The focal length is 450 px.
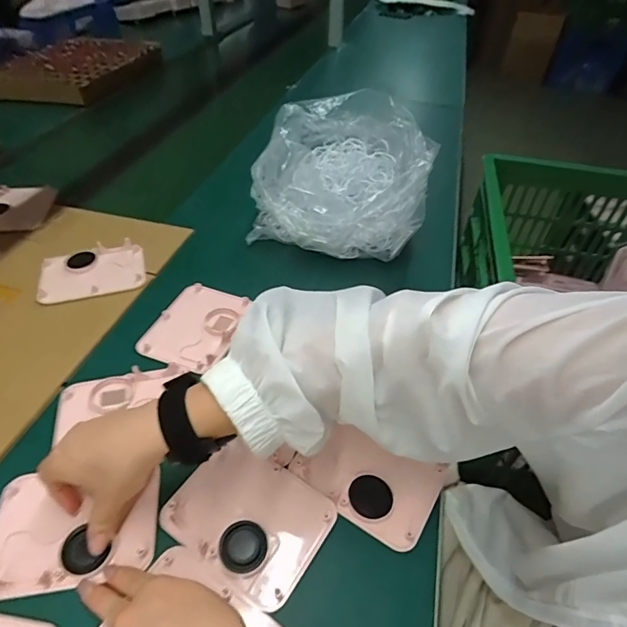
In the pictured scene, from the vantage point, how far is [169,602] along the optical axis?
0.873ft

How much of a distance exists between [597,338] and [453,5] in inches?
91.82

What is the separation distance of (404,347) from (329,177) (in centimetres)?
39.5

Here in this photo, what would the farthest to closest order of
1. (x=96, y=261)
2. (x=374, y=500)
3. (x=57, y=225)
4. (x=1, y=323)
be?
(x=57, y=225) > (x=96, y=261) > (x=1, y=323) > (x=374, y=500)

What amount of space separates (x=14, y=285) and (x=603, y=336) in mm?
628

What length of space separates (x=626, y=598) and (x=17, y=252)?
29.05 inches

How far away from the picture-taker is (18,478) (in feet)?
1.28

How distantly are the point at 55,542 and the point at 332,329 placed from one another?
28.0cm

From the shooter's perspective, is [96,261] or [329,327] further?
[96,261]

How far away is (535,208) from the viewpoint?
2.547 feet

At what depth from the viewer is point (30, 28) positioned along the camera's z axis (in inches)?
56.83

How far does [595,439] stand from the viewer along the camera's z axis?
25.8 cm

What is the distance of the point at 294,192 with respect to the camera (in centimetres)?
60.3

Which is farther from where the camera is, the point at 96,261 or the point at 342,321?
the point at 96,261

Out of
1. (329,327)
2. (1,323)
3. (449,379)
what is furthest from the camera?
(1,323)

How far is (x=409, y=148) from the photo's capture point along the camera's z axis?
63.9cm

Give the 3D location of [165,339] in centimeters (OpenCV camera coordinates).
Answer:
(-17.1, 3.0, 51.8)

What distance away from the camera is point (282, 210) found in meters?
0.60

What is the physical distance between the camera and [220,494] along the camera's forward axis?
389mm

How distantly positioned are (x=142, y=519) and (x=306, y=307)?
0.22 metres

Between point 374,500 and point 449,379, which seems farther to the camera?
point 374,500

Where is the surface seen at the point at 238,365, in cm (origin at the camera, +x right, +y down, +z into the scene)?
(-5.4, 3.8, 32.4)

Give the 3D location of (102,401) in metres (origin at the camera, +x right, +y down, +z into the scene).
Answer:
(-0.213, 0.088, 0.453)
